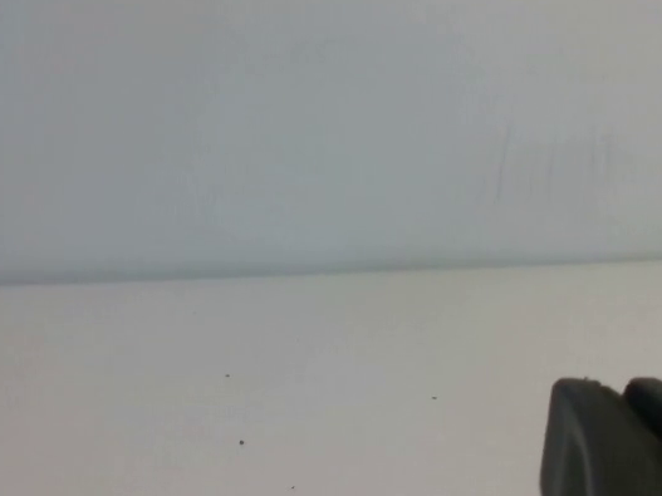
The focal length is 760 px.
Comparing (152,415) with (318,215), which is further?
(318,215)

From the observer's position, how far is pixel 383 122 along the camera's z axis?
2.428ft

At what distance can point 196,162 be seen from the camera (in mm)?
759

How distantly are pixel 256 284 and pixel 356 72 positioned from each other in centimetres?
24.9

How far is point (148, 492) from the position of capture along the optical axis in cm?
47.6

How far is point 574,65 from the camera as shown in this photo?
2.381 feet

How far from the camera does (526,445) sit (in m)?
0.516

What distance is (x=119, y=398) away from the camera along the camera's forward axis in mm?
592

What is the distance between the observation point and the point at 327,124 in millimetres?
740

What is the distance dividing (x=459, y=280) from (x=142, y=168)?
34.8 centimetres

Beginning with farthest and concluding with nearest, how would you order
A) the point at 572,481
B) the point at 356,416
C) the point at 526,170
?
the point at 526,170 > the point at 356,416 > the point at 572,481

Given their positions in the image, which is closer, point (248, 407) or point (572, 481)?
point (572, 481)

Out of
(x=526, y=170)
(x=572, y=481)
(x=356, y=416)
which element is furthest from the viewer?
(x=526, y=170)

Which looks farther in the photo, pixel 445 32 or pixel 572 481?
pixel 445 32

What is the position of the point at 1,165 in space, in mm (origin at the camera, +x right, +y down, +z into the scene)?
(-331, -83, 769)

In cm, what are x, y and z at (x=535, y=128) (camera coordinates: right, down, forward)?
(19.9, -11.6, 74.9)

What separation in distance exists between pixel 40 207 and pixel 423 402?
1.494 ft

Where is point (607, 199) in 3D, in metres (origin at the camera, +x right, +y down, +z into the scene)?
(0.281, -0.050, 0.783)

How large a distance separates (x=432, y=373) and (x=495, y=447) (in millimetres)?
111

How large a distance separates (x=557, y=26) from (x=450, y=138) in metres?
0.137

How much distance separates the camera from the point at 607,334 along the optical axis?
26.36 inches

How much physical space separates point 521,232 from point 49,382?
48.1 cm

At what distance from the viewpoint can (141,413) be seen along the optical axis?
22.37 inches
